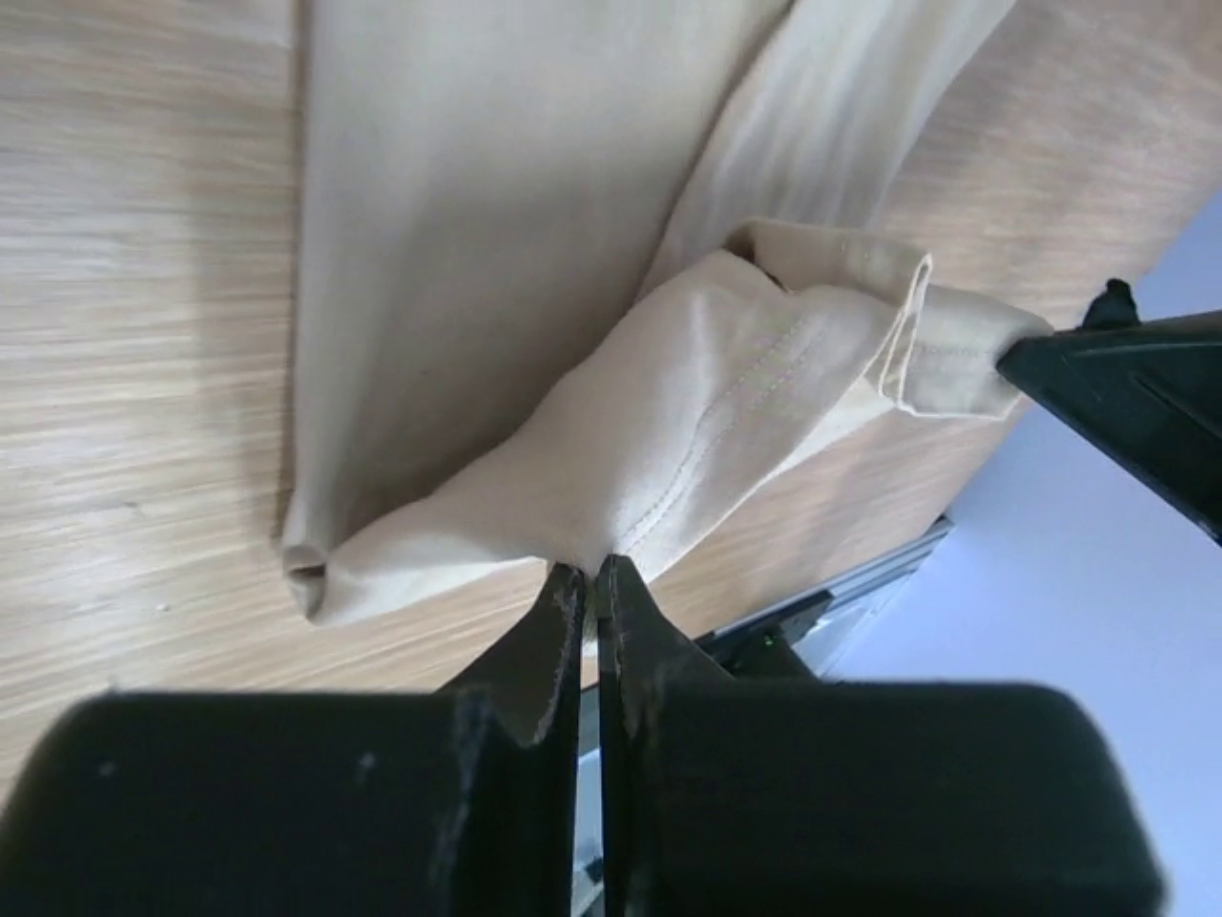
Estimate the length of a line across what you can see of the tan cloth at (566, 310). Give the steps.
Actual span: about 20.7 cm
Edge pixels: (300, 310), (1012, 310)
Span in pixels = 1012 - 300 = 712 px
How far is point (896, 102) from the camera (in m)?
0.256
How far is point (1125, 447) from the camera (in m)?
0.232
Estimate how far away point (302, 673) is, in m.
0.291
